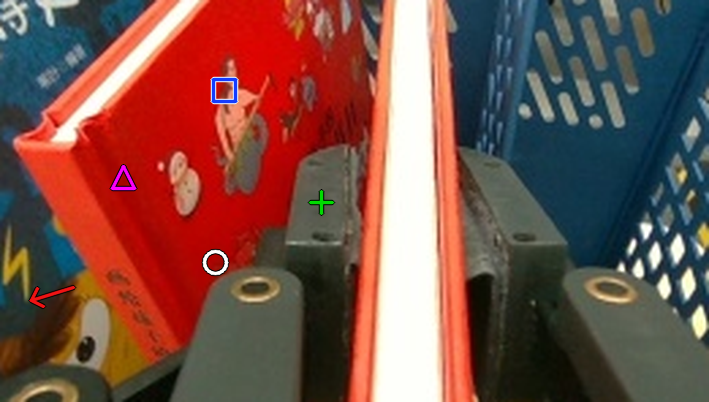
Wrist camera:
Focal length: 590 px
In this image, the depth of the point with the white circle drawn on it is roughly 12.1 centimeters.
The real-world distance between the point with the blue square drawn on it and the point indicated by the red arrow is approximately 9.8 centimeters.
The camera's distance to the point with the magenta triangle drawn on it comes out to 9.6 centimeters.
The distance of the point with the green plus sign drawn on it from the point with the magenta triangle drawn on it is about 3.5 centimeters.
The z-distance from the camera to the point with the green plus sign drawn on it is 8.6 centimeters.
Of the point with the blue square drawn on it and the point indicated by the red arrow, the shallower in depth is the point with the blue square drawn on it.
